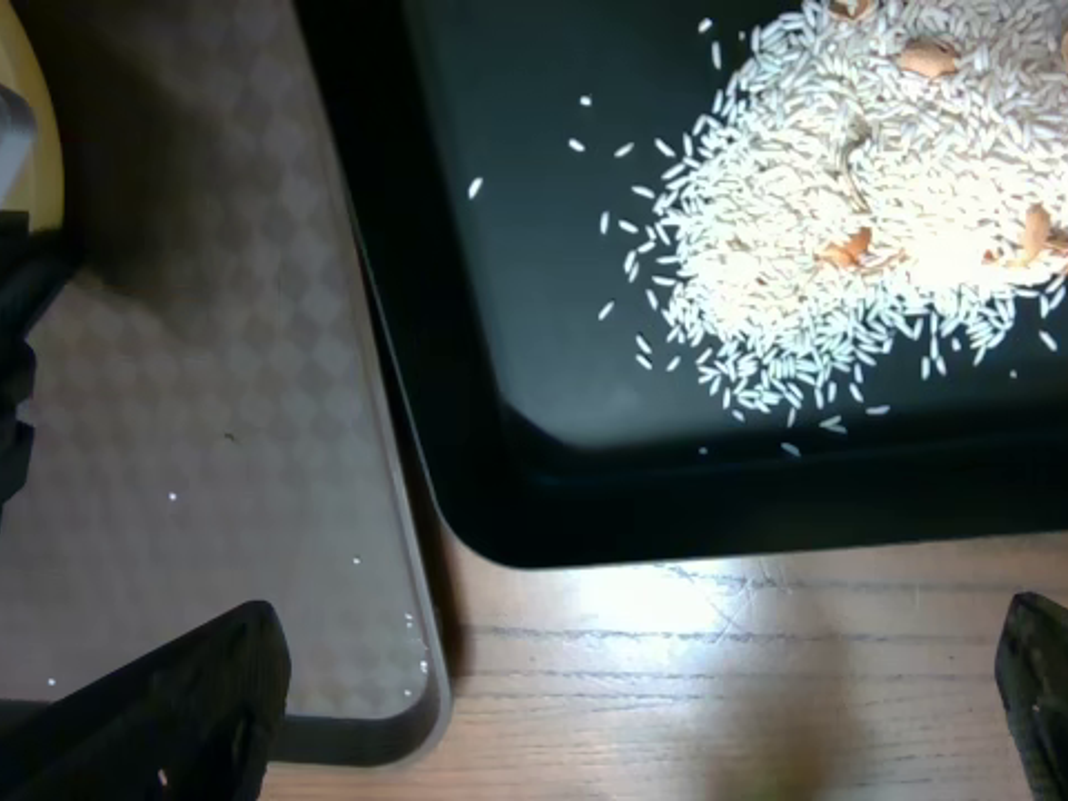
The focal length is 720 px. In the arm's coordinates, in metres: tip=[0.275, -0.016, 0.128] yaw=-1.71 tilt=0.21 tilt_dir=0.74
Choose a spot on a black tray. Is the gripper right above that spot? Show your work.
Black tray: pixel (561, 434)
Where the gripper would land: (700, 381)
Offset right in the image ~ -0.045 m
Offset up in the image ~ -0.022 m
Image right, in the arm's axes = (cos(yaw), sin(yaw)) = (cos(-1.71), sin(-1.71)) = (-0.139, -0.990)
Image up, in the arm's axes = (-sin(yaw), cos(yaw)) = (0.990, -0.139)
Move = offset right * image right + offset up * image up = -0.045 * (-0.139, -0.990) + (-0.022) * (0.990, -0.139) = (-0.016, 0.048) m
New position = tip + move = (0.275, -0.016) + (-0.016, 0.048) = (0.259, 0.032) m
Length of the move = sqrt((-0.016)**2 + 0.048**2) = 0.051 m
Lined up (within 0.02 m)? 0.051 >= 0.02, so no
